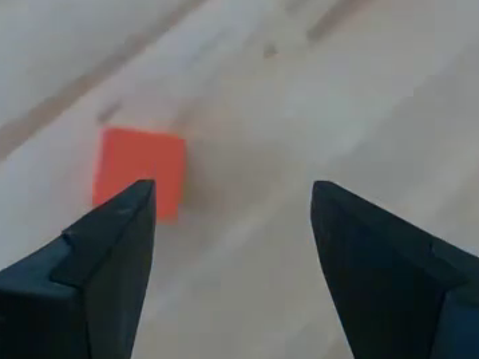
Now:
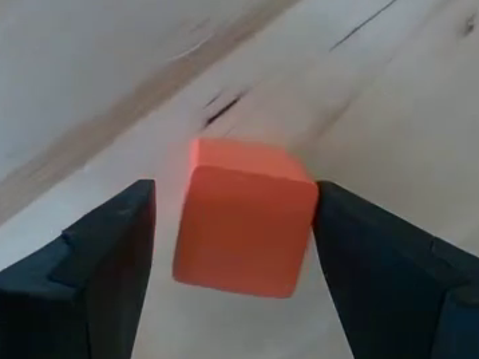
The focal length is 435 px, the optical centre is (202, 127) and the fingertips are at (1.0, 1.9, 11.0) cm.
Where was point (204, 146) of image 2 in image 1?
[108, 135]
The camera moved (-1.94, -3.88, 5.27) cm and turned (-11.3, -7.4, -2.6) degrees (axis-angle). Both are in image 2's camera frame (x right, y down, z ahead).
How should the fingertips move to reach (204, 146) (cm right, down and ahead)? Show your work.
In image 1: (108, 135)
Lens distortion: small
With the camera's turn undone = (108, 135) rotated by (11.3, 7.4, 2.6) degrees = (166, 46)
Parallax in y = 46 - 146 = -100 px
Pixels from centre = 46 - 127 = -81 px
Depth = (focal length · move down - pixels from centre · move ahead) / parallax = (435 · (-3.88) - (-81) · 5.27) / (-100) = (-1687.8 - (-426.87)) / (-100) = -1260.93 / (-100) = 12.6 cm
Right of the camera = (x - centre x) · depth / focal length = (204 - 202) · 12.6 / 435 = 0.1 cm
Down from the camera = (y - centre y) · depth / focal length = (146 - 127) · 12.6 / 435 = 0.6 cm
From the fingertips = (right, down, depth) - fingertips = (0.1, 0.6, 12.6) - (1.0, 1.9, 11.0) = (-0.9, -1.3, 1.6) cm
If I closed now, would that point be between the fingertips? no
